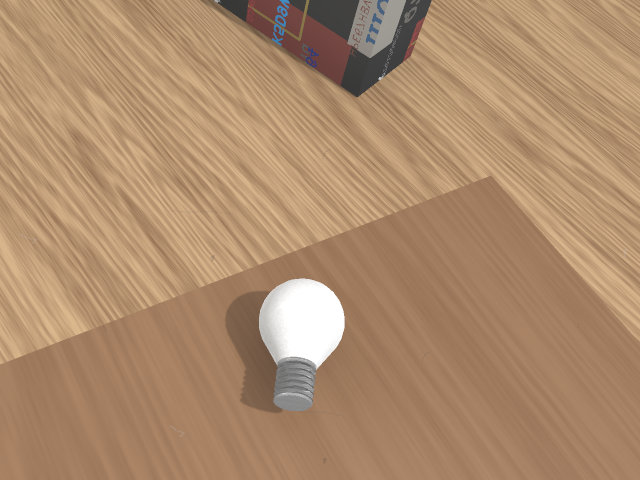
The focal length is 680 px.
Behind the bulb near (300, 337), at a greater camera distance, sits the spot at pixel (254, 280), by 41 millimeters.
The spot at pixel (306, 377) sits 229 millimeters from the camera.
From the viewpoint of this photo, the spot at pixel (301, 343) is 233 millimeters away.
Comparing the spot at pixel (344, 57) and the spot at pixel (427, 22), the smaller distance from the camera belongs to the spot at pixel (344, 57).
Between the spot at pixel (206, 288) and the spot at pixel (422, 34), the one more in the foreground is the spot at pixel (206, 288).
